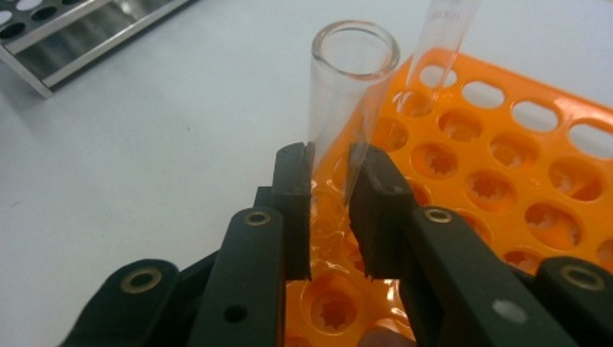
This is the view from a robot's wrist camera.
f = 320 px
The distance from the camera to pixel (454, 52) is 117 mm.
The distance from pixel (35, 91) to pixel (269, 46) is 187 mm.
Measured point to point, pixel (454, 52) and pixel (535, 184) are 57 mm apart.
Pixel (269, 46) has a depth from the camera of 249 mm.
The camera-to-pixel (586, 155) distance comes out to 119 mm.
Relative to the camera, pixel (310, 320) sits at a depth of 99 mm.
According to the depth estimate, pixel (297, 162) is 92 mm from the camera.
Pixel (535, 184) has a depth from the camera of 115 mm.
